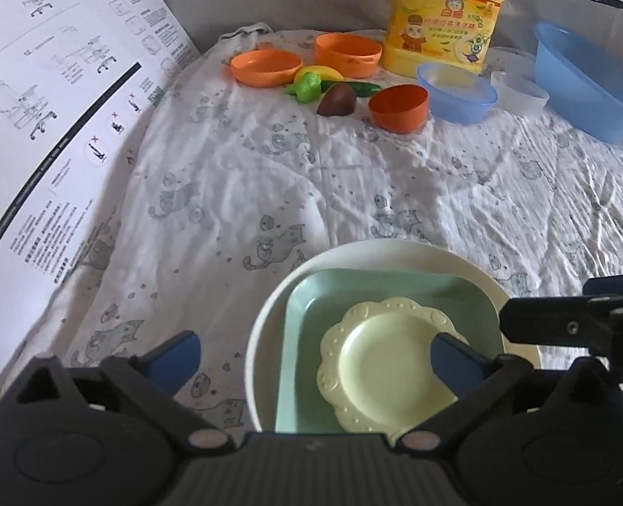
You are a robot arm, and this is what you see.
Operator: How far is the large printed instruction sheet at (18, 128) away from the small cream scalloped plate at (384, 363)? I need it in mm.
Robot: ~364 mm
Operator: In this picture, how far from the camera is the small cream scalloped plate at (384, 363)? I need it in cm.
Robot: 21.1 cm.
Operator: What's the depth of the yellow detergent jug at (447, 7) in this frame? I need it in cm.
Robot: About 36.7 cm from the camera.
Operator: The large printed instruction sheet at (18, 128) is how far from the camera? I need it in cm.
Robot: Depth: 23.7 cm.
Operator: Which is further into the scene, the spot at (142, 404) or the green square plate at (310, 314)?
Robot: The green square plate at (310, 314).
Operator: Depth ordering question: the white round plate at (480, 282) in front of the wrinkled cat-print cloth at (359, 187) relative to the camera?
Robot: yes
